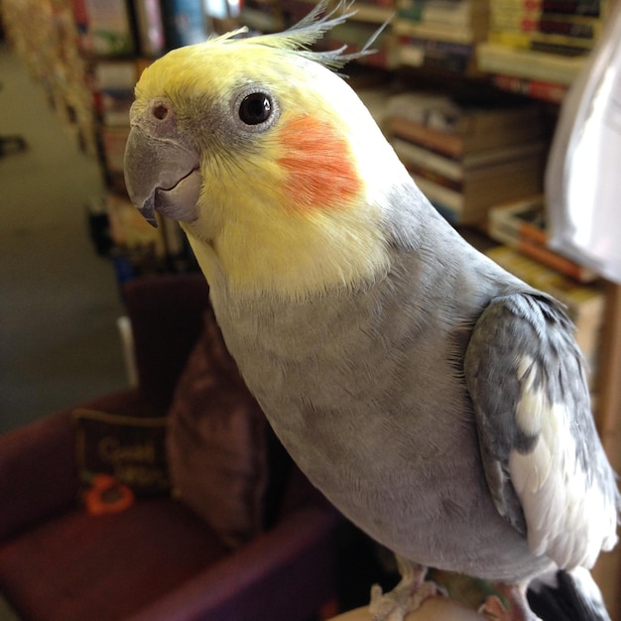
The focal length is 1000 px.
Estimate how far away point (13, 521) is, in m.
1.841
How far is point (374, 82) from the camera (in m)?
1.930
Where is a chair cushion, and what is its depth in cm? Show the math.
Position in the image: (218, 441)
Edges: (206, 310), (232, 545)
Size in pixels = √((232 - 206)² + (545 - 310)²) = 236 px
Physical size ≈ 40.0 cm
Distance from the camera = focal length · physical size / size in pixels = 1000 · 40.0 / 236 = 169.5 cm
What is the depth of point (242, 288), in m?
0.790
